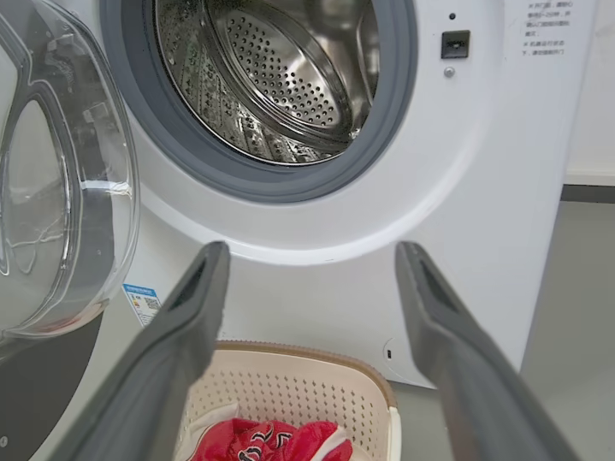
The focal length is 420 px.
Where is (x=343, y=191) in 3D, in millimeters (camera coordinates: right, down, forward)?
(39, -44, 475)

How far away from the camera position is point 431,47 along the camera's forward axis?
36.5 centimetres

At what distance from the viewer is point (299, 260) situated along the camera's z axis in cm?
53.4

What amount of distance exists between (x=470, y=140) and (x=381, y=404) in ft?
0.980

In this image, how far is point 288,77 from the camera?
2.675 ft

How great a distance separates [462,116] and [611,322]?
531 mm

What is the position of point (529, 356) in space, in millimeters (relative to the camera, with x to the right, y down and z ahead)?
(345, 196, 656)

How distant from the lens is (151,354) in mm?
78

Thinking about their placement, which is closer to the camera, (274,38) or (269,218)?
(269,218)

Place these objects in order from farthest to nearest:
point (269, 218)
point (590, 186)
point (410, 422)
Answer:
point (590, 186)
point (410, 422)
point (269, 218)

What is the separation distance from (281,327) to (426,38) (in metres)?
0.426

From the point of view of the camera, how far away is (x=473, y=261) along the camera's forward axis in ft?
1.470

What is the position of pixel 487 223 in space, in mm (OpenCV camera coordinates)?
(177, -7, 418)

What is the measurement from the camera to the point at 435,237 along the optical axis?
446mm

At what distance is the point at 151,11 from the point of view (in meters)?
0.493

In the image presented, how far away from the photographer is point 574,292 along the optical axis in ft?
2.467

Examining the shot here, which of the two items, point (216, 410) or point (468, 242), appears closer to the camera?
point (468, 242)

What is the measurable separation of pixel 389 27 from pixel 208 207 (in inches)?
12.35

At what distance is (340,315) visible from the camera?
0.564 metres

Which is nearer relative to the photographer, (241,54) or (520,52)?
(520,52)

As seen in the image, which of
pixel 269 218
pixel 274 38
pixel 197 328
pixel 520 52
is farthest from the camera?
pixel 274 38

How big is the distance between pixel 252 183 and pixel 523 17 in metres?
0.321

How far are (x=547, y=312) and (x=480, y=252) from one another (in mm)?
383
